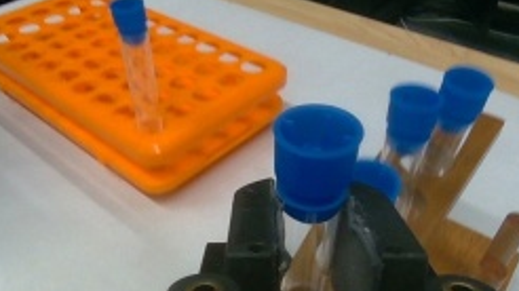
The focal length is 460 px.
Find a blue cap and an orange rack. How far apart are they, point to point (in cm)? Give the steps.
Blue cap: at (319, 131), depth: about 7.4 cm
Orange rack: at (45, 45), depth: about 34.0 cm
Difference across the image: about 19.9 cm
Depth difference = 34.0 - 7.4 = 26.6 cm
Distance = sqrt(difference across the image^2 + depth difference^2) = sqrt(19.9^2 + 26.6^2) = 33.2 cm
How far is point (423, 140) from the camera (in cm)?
14.6
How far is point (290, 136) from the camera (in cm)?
7.5
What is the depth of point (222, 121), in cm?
28.2
